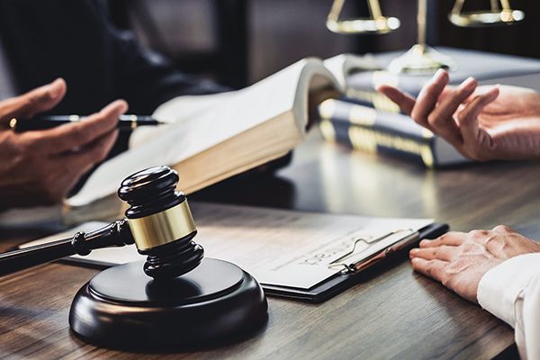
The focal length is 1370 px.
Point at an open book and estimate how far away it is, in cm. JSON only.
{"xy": [222, 130], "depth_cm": 102.4}
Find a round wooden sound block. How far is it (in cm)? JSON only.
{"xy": [168, 307], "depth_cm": 77.5}
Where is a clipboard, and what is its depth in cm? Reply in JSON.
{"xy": [355, 268], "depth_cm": 86.4}
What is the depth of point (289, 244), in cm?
92.6
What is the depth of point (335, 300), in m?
0.83
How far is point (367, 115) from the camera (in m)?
1.24
